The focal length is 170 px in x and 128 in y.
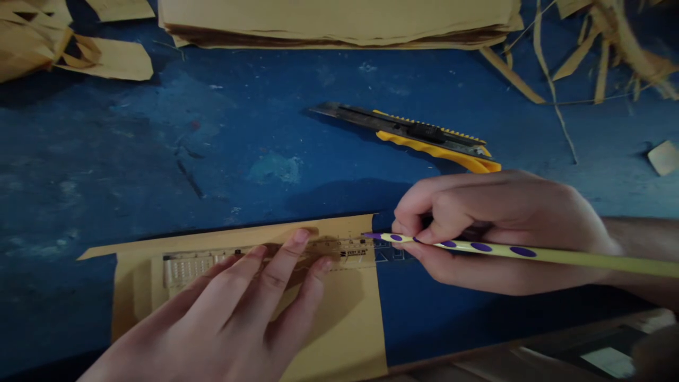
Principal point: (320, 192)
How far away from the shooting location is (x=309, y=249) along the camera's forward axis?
0.453ft

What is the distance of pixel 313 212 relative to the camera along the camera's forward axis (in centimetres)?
14.0

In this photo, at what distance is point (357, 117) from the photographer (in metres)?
0.136

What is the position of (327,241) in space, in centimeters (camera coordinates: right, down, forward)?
(0.6, 5.4, 14.0)

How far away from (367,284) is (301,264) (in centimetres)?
6.0

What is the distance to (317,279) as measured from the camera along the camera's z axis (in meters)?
0.122

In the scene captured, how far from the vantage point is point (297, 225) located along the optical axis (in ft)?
0.448

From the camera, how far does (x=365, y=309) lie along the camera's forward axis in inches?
5.46

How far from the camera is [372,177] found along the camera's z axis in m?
0.145

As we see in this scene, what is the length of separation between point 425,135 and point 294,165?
0.109 m

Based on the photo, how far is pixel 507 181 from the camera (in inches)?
3.54

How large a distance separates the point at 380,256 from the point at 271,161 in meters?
0.141

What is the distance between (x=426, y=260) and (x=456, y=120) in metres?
0.163

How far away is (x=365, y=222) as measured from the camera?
143 mm

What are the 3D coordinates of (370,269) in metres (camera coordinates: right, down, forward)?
(0.042, 0.085, 0.142)

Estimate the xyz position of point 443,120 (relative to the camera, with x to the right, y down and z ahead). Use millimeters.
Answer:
(111, -87, 153)
